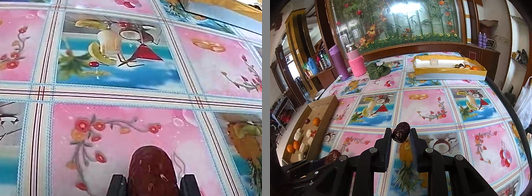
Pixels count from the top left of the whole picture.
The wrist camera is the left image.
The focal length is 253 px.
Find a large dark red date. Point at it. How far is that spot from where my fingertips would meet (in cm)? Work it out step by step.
Where the fingertips would meet: pixel (153, 181), depth ≈ 13.1 cm
Large dark red date: pixel (153, 187), depth ≈ 10.6 cm
Forward = object depth - fingertip depth = 10.6 - 13.1 = -2.5 cm
Right of the fingertips ≈ 0.0 cm
Down from the fingertips ≈ -0.4 cm
Total distance = sqrt(forward^2 + right^2 + down^2) = sqrt((-2.5)^2 + 0.0^2 + (-0.4)^2) = 2.5 cm
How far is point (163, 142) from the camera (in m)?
0.20
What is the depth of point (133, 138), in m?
0.19
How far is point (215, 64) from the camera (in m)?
0.30
